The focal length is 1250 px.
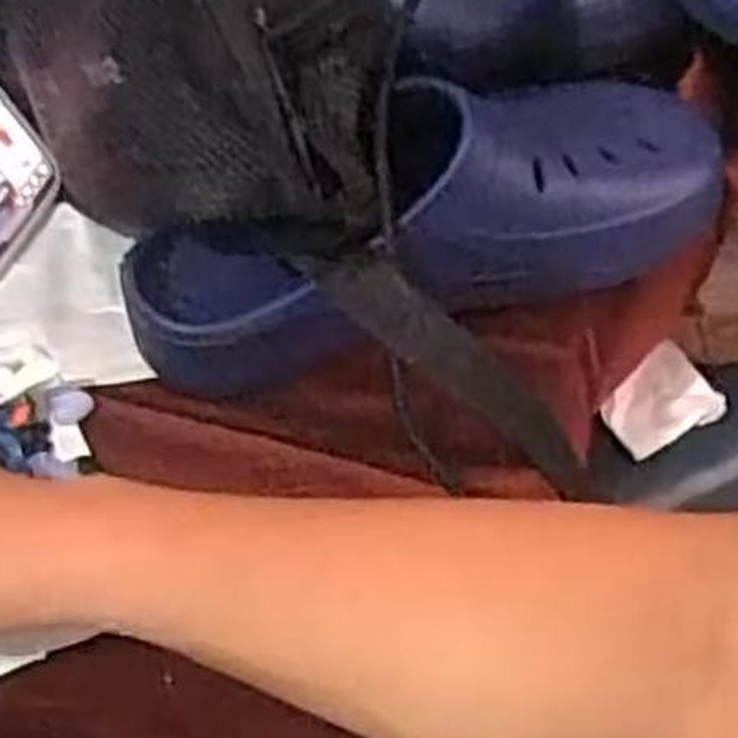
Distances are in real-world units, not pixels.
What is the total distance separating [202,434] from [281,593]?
0.423 ft

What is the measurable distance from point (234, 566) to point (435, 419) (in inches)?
5.01

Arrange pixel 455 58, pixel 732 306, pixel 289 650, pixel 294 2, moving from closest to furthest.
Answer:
pixel 289 650, pixel 294 2, pixel 455 58, pixel 732 306

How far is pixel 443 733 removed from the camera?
40.1 centimetres

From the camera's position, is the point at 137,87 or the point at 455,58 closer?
the point at 137,87

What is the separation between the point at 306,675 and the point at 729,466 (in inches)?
15.66

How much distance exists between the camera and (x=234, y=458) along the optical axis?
0.502 meters

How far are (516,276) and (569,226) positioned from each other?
29 millimetres

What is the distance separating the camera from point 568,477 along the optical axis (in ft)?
1.701

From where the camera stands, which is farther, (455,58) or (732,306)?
(732,306)

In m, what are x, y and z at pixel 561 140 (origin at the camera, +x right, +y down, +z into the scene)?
(0.078, -0.091, 0.530)

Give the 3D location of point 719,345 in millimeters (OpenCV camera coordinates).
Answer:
(202, -12, 741)

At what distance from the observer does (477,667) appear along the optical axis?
1.300 ft

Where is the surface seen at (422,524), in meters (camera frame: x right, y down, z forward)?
(0.018, 0.052, 0.414)

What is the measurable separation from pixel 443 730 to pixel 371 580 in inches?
2.17

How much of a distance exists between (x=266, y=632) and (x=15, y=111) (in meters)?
0.304

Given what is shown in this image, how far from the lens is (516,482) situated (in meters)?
0.507

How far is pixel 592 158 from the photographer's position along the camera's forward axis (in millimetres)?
535

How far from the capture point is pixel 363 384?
531 mm

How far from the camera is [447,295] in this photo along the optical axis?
53.7 cm

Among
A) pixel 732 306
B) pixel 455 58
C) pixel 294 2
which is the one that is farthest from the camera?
pixel 732 306

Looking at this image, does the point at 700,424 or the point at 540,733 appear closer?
the point at 540,733

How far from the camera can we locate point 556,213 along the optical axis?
528mm
